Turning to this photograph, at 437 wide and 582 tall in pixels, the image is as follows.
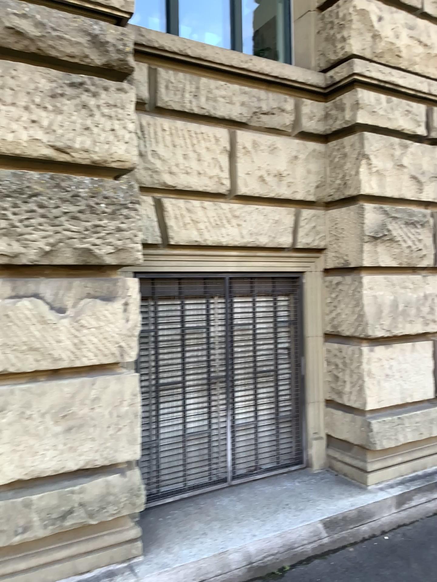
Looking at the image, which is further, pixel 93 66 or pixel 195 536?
pixel 195 536

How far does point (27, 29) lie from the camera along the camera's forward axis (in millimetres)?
2307

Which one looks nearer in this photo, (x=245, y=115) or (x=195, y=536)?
(x=195, y=536)

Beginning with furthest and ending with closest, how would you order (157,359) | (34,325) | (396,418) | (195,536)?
(396,418) → (157,359) → (195,536) → (34,325)

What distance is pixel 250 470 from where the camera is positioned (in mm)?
3670

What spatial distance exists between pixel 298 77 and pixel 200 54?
806 millimetres

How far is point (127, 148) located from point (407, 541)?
2999 mm

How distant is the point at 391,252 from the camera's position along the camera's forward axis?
11.7 feet

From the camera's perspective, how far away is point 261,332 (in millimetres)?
3752

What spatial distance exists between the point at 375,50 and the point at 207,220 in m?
1.88

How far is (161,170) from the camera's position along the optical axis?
3.06 m

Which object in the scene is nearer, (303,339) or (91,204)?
(91,204)

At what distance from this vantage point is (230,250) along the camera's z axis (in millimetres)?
3346

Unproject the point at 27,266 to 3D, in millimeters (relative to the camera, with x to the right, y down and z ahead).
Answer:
(-903, -89, 2297)

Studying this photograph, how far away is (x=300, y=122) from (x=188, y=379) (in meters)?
2.07

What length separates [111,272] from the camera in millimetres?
2516

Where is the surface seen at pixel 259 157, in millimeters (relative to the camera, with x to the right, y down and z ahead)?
(301, -917, 3469)

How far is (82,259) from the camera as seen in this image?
238cm

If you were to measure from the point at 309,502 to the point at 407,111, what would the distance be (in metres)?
2.99

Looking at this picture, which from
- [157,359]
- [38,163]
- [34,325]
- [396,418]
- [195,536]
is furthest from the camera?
[396,418]

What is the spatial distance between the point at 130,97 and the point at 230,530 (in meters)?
2.54

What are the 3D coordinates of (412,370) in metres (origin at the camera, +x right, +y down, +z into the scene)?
(1.46, 0.65, 3.64)

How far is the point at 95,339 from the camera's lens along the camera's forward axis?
2.43 m
